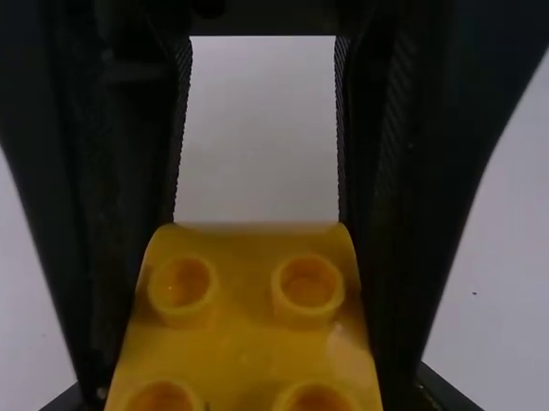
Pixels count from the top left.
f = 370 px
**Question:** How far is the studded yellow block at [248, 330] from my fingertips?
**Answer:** 5 cm

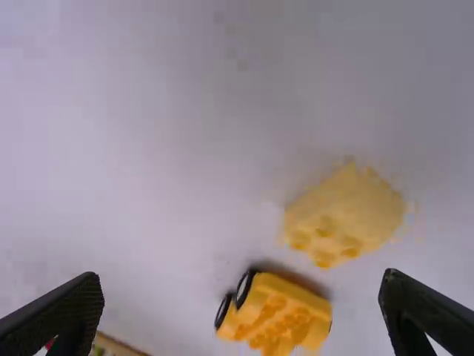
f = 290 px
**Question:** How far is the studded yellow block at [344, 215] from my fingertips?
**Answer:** 6 cm

